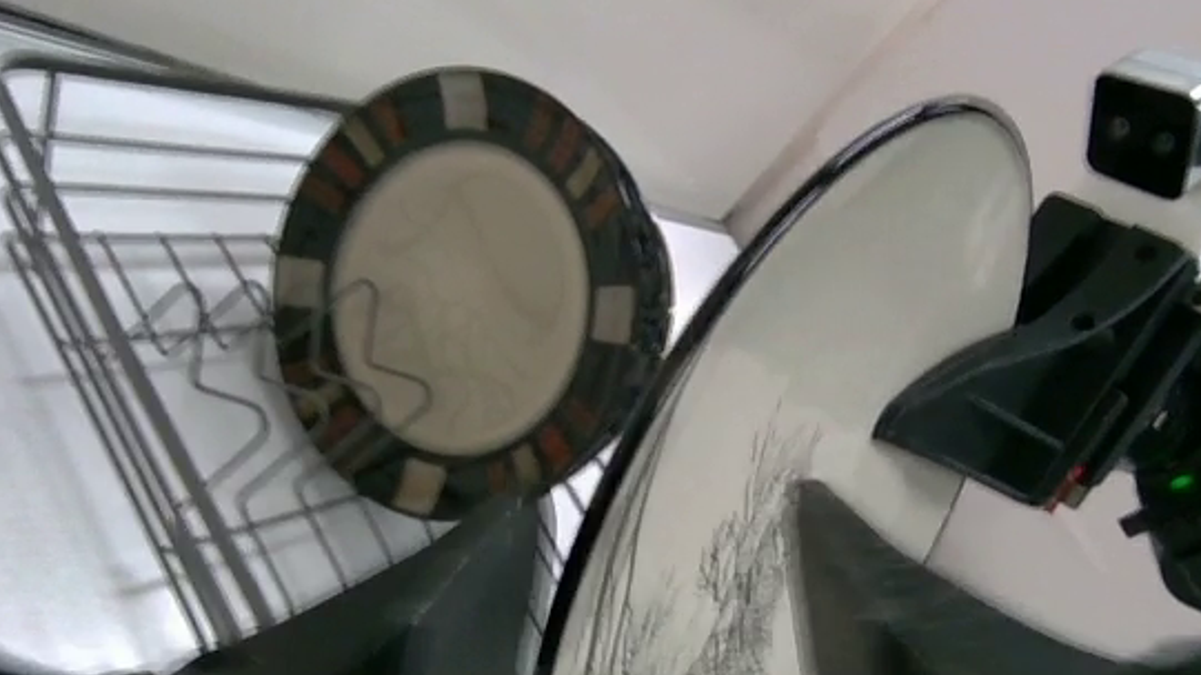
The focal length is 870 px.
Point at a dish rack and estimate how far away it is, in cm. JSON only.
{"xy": [143, 220], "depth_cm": 47.8}
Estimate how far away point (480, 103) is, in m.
0.42
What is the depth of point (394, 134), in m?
0.44
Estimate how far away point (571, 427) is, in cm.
41.4
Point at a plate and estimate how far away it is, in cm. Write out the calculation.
Pixel: (473, 276)
Edges: (364, 105), (561, 481)
Size in pixels = √((561 − 364)² + (481 − 105)²) = 424 px
Actual size ≈ 21.7 cm
Depth = focal length × actual size ÷ size in pixels = 870 × 21.7 ÷ 424 = 44.5 cm
